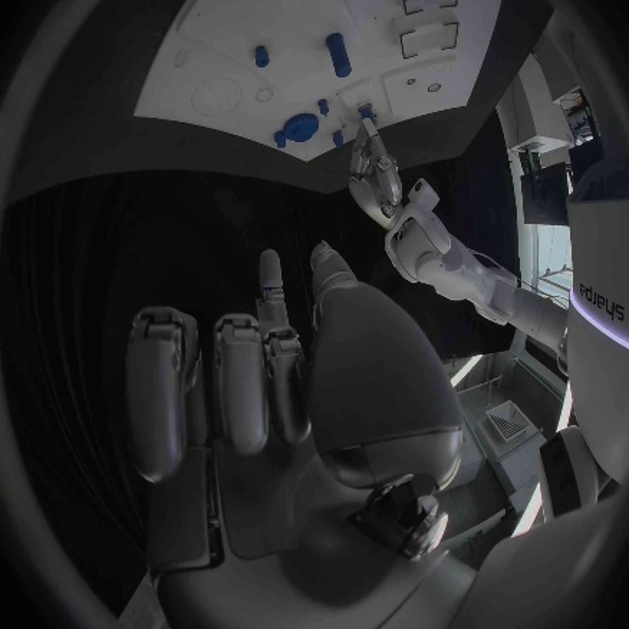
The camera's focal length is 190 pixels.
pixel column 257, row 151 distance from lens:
12.5 in.
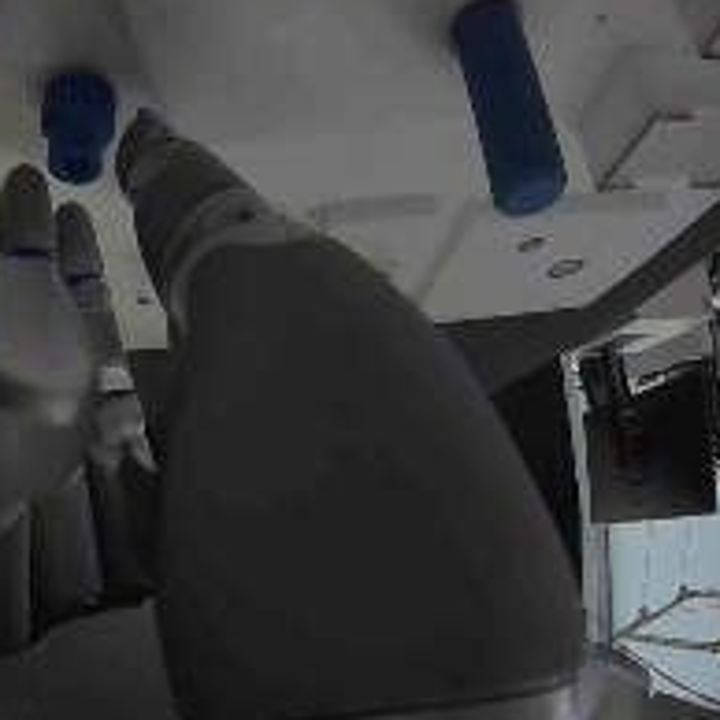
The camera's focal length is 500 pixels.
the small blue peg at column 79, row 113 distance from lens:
4.2 in.
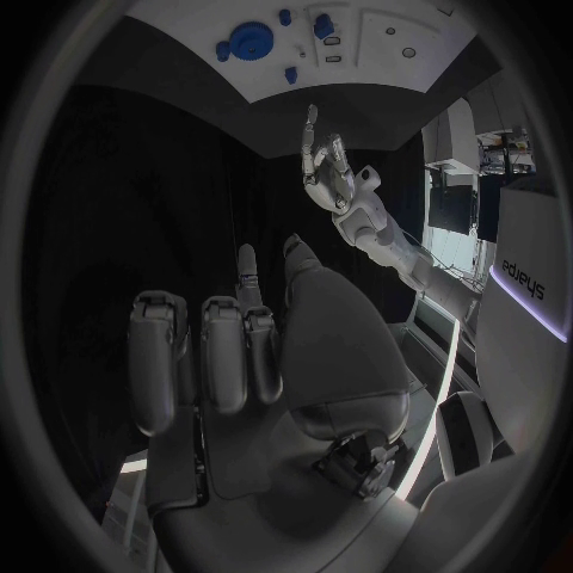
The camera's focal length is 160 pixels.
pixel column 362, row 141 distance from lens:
18.6 in.
